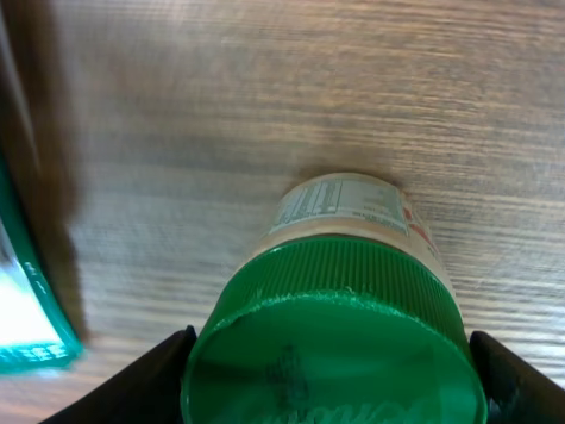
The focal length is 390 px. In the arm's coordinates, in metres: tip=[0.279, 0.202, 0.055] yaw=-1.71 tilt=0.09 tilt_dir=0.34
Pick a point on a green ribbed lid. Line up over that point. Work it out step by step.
Green ribbed lid: at (330, 341)
Going straight down, the gripper lands at: (330, 350)
Gap right in the picture ≈ 0.001 m
Gap up in the picture ≈ 0.017 m
Picture right, in the arm's axes = (cos(yaw), sin(yaw)) = (cos(-1.71), sin(-1.71)) = (-0.139, -0.990)
Picture up, in the arm's axes = (-sin(yaw), cos(yaw)) = (0.990, -0.139)
Move = gap right · picture right + gap up · picture up = 0.001 · (-0.139, -0.990) + 0.017 · (0.990, -0.139) = (0.017, -0.003) m
New position = tip + move = (0.279, 0.202) + (0.017, -0.003) = (0.296, 0.199) m
Distance to move = √(0.017² + (-0.003)²) = 0.017 m
Lined up already (within 0.02 m)? 0.017 < 0.02, so yes
